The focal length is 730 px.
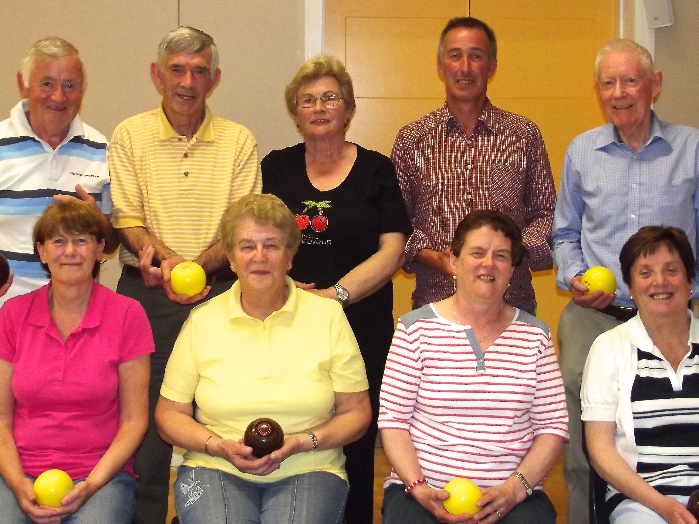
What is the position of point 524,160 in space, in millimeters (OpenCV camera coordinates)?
(816, -474, 3397)

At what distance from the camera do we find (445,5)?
15.3ft

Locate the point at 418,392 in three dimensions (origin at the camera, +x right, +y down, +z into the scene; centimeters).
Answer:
(23, 44, 246)

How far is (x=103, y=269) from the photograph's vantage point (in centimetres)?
472

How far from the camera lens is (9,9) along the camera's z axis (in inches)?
181

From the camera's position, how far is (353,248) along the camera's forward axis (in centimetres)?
310

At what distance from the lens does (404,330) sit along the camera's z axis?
249 centimetres

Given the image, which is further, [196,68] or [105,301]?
[196,68]

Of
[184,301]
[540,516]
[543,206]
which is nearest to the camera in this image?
[540,516]

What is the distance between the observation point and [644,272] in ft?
7.91

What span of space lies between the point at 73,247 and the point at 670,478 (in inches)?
82.7

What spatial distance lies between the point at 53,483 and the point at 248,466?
603 mm

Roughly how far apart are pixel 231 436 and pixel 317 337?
1.44 feet

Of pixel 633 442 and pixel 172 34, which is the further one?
pixel 172 34

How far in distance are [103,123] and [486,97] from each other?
2506mm

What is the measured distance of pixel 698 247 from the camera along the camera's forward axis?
9.76 ft

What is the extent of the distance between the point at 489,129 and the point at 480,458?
1.67 meters

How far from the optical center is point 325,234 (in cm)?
307

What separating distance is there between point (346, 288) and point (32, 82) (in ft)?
4.94

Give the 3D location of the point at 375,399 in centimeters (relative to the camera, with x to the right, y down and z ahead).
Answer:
(11, 59, 312)

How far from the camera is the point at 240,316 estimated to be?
2503 mm

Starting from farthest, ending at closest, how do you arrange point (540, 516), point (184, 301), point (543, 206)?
1. point (543, 206)
2. point (184, 301)
3. point (540, 516)

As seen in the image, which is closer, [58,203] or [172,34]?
[58,203]
